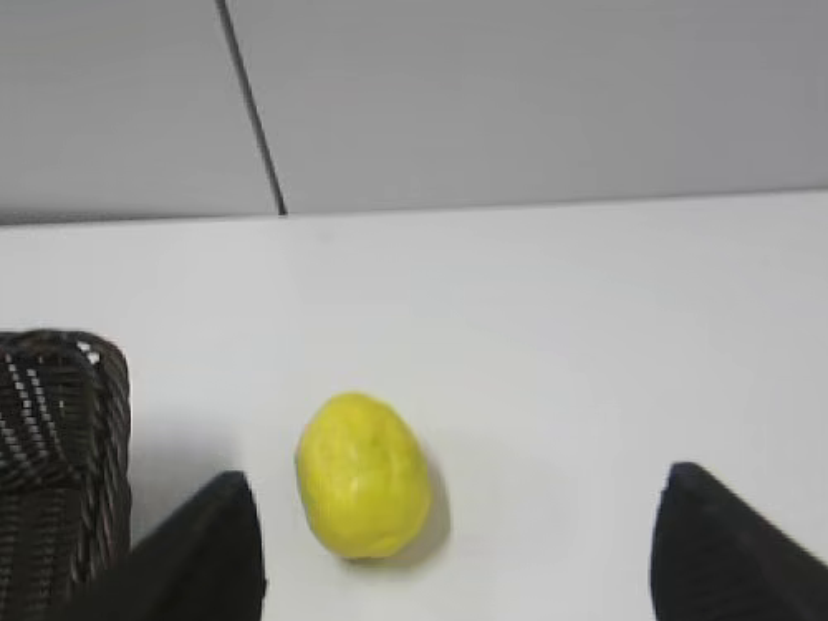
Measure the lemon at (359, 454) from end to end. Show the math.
Physical span ≈ 7.8 cm
Opposite edges: (349, 393), (378, 558)
Apparent span = √((378 − 349)² + (558 − 393)²) = 168 px
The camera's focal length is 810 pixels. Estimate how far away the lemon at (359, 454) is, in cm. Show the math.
Distance = focal length × physical span ÷ apparent span = 810 × 7.8 ÷ 168 = 37.6 cm
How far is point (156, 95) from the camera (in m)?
0.48
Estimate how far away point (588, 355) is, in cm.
46.3
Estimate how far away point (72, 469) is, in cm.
42.7
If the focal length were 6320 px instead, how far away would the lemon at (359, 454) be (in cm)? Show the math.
Distance = focal length × physical span ÷ apparent span = 6320 × 7.8 ÷ 168 = 293.4 cm
